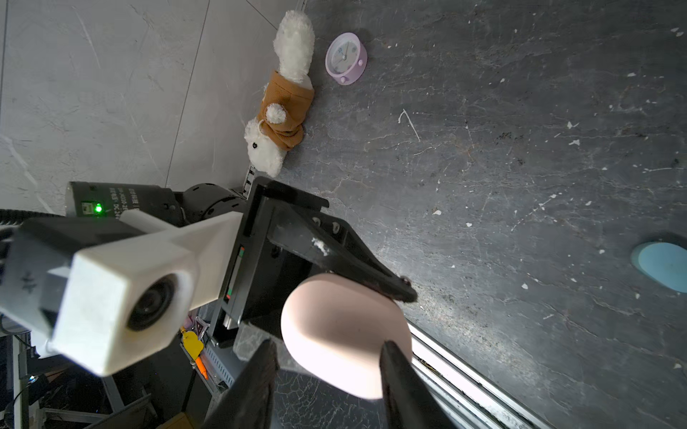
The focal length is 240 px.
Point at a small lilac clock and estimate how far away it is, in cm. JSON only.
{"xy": [347, 54], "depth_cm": 50.6}
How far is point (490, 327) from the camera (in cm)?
38.5
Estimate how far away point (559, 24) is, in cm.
34.6
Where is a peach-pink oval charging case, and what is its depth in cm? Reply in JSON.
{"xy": [340, 319], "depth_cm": 10.6}
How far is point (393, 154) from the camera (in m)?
0.473
